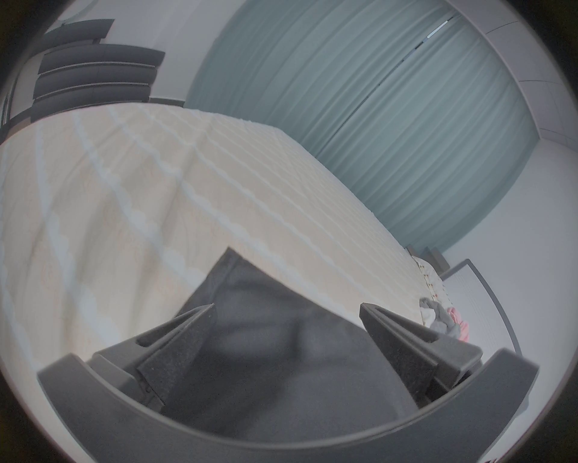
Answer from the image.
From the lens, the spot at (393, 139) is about 102.1 cm away.
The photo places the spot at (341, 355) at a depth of 14.3 cm.
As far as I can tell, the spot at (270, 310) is 13.2 cm from the camera.
